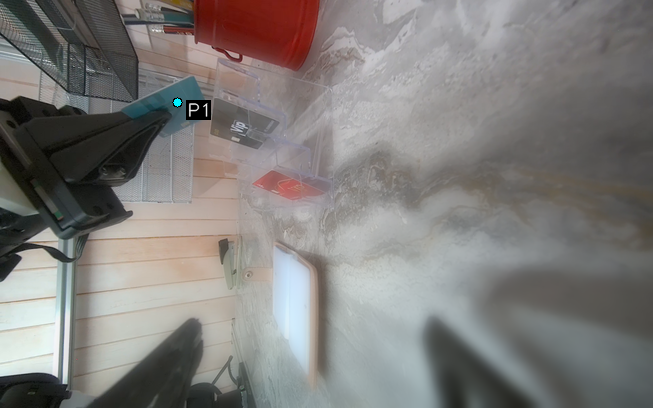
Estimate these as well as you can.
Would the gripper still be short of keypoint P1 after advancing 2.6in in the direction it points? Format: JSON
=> {"result": true}
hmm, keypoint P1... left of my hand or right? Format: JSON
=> {"result": "left"}
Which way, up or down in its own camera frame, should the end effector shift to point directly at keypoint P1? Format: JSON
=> {"result": "up"}
